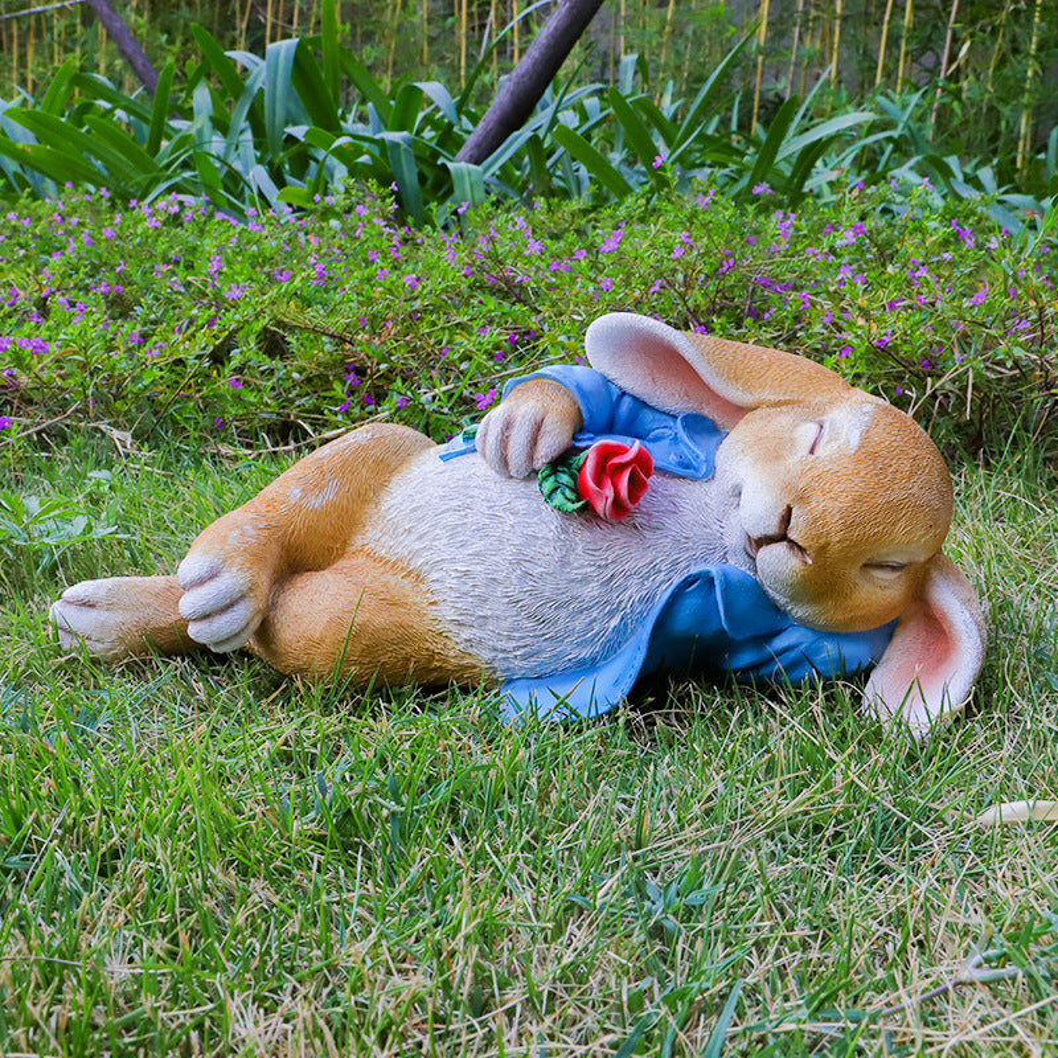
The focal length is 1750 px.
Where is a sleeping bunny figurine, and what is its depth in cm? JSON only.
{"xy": [593, 591], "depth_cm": 61.2}
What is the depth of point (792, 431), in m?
0.601
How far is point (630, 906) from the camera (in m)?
0.531
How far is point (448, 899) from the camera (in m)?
0.530
